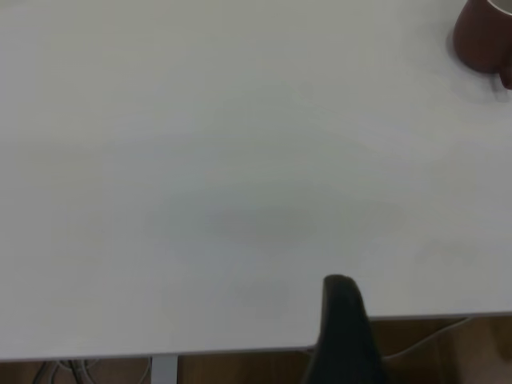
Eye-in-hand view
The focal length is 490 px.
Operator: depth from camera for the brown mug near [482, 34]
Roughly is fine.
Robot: 535 mm
